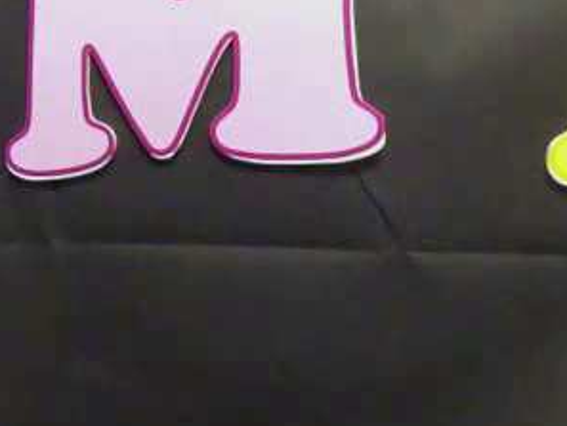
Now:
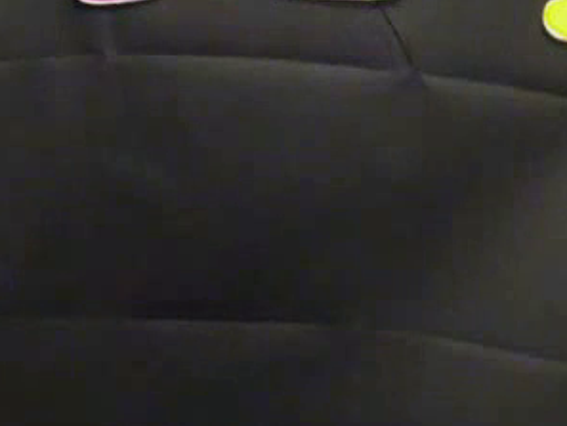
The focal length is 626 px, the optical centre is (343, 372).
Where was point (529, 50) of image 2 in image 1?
[533, 205]
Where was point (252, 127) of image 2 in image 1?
[224, 321]
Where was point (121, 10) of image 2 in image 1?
[62, 188]
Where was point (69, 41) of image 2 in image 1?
[12, 225]
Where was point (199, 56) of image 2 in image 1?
[155, 244]
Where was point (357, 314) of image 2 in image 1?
out of view
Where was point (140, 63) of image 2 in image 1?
[91, 254]
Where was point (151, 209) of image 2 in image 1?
[124, 413]
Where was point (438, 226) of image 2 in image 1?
[443, 416]
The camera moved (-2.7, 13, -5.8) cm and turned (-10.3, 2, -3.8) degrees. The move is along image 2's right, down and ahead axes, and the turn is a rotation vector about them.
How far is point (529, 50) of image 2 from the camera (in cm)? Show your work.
Same point in image 1: (533, 205)
Lens distortion: too large to triangulate
Depth ≈ 54.9 cm
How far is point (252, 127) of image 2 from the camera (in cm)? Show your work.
Same point in image 1: (224, 321)
Lens distortion: too large to triangulate
Depth ≈ 59.3 cm
